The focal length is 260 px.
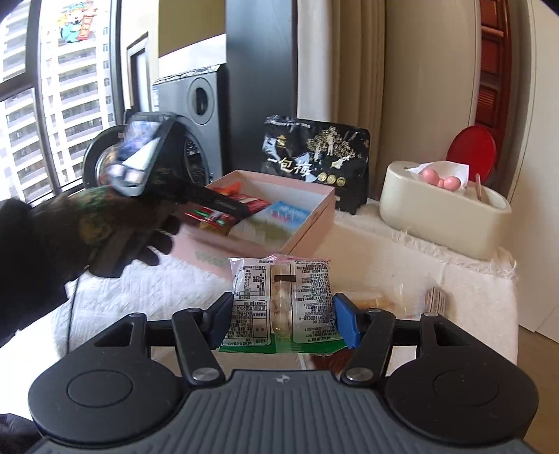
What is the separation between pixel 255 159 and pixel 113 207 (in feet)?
2.18

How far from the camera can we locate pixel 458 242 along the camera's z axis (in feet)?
1.18

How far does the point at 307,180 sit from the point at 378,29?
53.9 cm

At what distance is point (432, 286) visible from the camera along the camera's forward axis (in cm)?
31.0

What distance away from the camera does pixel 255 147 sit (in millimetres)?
784

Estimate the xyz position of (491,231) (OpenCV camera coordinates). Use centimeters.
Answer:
(33.2, -0.8, 31.7)

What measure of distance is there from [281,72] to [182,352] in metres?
0.67

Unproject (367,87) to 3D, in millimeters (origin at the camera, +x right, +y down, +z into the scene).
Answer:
(229, -401, 597)

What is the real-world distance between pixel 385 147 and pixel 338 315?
801 mm

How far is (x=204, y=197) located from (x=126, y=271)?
0.19m

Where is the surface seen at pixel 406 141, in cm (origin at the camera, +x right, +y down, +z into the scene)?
(39.8, -30.5, 72.9)

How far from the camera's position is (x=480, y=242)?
33.4 cm

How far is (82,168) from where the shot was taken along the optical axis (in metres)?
1.04

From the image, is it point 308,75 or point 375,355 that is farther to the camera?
point 308,75

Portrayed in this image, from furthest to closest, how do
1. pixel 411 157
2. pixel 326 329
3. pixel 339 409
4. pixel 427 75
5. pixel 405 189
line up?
pixel 411 157 → pixel 427 75 → pixel 405 189 → pixel 326 329 → pixel 339 409

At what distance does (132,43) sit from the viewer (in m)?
1.16

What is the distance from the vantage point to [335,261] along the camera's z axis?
0.36 m

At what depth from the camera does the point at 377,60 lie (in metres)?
0.59

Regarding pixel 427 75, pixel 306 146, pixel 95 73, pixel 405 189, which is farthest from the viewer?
pixel 95 73

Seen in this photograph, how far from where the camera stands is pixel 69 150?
149.2 centimetres

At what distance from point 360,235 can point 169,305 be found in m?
0.30

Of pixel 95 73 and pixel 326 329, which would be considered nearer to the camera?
pixel 326 329
